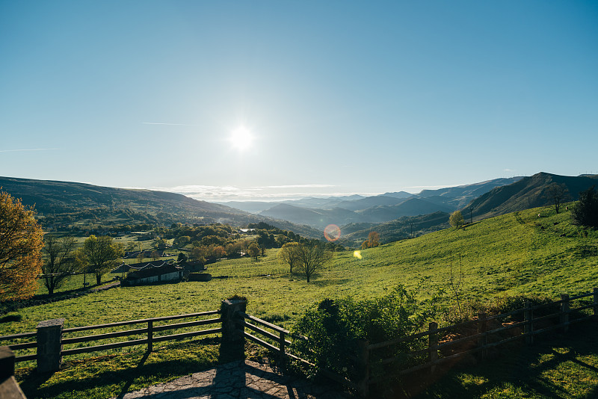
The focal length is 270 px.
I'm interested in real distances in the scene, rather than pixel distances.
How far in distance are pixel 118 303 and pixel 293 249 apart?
114ft

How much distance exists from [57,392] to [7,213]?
23.2m

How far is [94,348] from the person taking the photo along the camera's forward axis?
10250mm

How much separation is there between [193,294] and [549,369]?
39923 millimetres

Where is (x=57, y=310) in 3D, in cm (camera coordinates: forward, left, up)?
(3136, 2797, -1288)

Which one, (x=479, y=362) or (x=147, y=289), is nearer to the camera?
(x=479, y=362)

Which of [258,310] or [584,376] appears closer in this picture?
[584,376]

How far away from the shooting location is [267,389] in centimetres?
839

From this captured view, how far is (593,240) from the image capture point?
1321 inches

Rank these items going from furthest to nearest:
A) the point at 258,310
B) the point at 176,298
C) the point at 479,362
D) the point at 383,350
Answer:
the point at 176,298, the point at 258,310, the point at 479,362, the point at 383,350

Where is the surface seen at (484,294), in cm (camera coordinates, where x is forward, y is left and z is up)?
(2194, -1508, -774)

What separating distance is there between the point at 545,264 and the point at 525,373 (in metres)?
28.6

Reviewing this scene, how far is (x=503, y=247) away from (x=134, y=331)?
50.9 meters

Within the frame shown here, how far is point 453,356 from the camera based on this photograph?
9023 millimetres

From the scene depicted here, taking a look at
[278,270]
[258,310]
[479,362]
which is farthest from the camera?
[278,270]

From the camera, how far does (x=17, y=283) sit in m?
24.3

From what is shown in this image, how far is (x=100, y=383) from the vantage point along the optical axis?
895 centimetres

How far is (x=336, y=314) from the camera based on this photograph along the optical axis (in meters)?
7.96

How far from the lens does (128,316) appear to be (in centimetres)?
2580

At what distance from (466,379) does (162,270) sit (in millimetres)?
81026

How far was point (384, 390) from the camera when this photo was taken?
7.46 metres

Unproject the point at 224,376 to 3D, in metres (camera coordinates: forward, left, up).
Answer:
(9.30, 2.56, -6.11)

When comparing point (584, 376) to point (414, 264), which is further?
point (414, 264)
